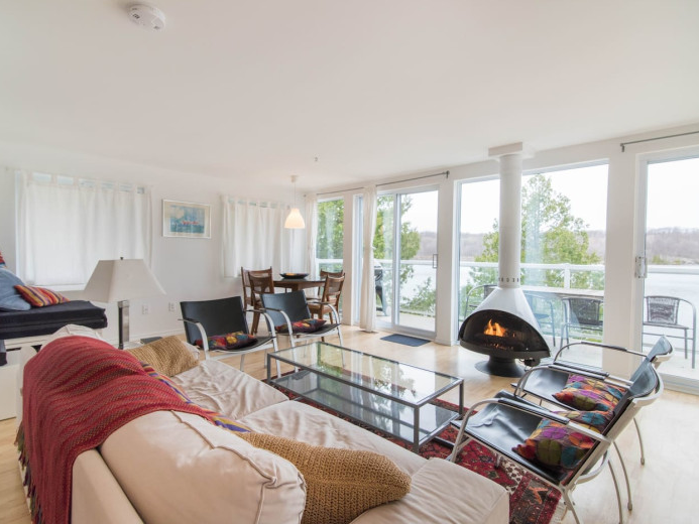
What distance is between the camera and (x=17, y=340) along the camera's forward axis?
287 cm

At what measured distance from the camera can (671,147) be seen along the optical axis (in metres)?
3.03

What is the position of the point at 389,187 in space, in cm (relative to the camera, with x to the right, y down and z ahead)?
(58, -107, 508)

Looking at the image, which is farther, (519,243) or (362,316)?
(362,316)

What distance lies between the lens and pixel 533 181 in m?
3.91

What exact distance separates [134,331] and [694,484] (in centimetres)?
518

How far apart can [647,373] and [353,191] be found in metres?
4.46

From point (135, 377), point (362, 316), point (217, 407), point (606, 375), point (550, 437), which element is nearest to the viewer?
point (135, 377)

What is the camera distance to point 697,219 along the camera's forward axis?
3.02 metres

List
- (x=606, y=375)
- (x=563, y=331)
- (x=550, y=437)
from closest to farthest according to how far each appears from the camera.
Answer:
(x=550, y=437), (x=606, y=375), (x=563, y=331)

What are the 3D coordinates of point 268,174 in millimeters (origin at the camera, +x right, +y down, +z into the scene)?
(-1127, -1221, 4965)

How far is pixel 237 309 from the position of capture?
344cm

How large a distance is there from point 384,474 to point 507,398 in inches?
37.5

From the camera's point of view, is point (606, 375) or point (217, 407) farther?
point (606, 375)

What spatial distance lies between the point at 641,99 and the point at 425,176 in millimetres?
2455

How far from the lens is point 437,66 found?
6.75ft

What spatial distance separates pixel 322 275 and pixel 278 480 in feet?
15.9

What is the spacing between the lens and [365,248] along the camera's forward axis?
526 centimetres

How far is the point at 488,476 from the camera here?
1889 millimetres

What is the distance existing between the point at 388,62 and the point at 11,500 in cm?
295

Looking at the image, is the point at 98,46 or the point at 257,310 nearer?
the point at 98,46

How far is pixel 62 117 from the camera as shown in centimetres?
288

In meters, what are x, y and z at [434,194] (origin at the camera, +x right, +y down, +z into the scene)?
(1.14, -0.91, 4.77)
